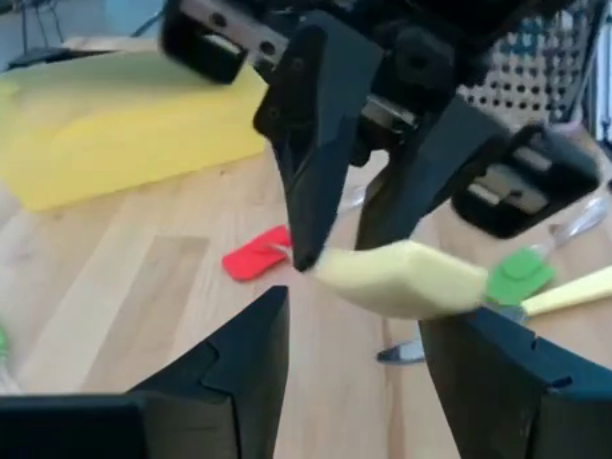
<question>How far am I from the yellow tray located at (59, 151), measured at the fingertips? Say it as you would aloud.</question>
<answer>Fourteen inches.</answer>
